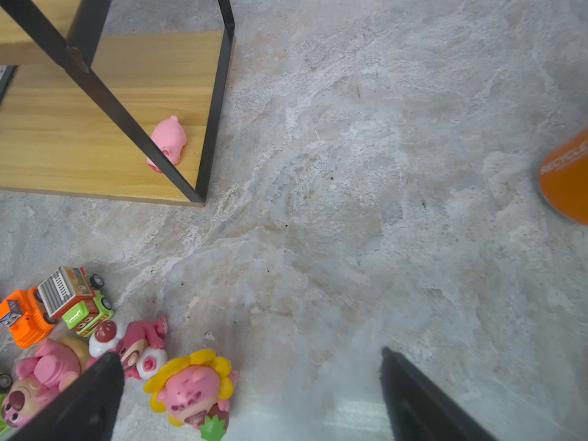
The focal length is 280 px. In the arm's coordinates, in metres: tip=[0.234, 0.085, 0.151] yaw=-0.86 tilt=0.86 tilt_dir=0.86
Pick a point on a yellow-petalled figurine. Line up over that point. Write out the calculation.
Yellow-petalled figurine: pixel (192, 387)
Where the gripper would land: (278, 344)
Offset right in the picture ~ -0.050 m
Offset up in the picture ~ -0.021 m
Picture right, in the arm's axes = (cos(yaw), sin(yaw)) = (cos(-0.86), sin(-0.86)) = (0.652, -0.758)
Picture up, in the arm's axes = (-sin(yaw), cos(yaw)) = (0.758, 0.652)
Move = offset right * picture right + offset up * picture up = -0.050 * (0.652, -0.758) + (-0.021) * (0.758, 0.652) = (-0.049, 0.024) m
Target = tip + move = (0.234, 0.085) + (-0.049, 0.024) = (0.185, 0.109) m
Length of the move = sqrt((-0.049)**2 + 0.024**2) = 0.055 m
Lined up before moving (within 0.02 m)? 0.055 >= 0.02, so no
